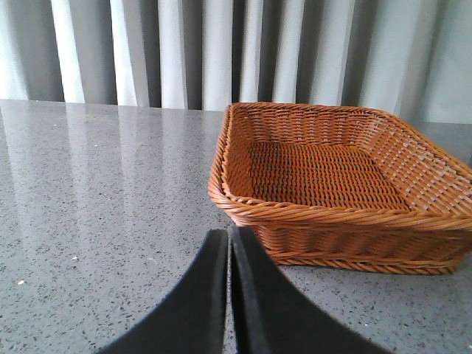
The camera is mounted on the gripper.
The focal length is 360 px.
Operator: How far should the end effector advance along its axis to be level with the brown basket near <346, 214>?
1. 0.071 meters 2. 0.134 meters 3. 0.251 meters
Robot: 2. 0.134 meters
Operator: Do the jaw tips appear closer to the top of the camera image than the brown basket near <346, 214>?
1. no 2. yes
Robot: 1. no
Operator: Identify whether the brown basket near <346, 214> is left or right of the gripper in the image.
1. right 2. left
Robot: 1. right
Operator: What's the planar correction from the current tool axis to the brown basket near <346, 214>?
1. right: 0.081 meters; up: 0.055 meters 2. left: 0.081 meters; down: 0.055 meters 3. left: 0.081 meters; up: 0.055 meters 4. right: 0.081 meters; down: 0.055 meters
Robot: 4. right: 0.081 meters; down: 0.055 meters
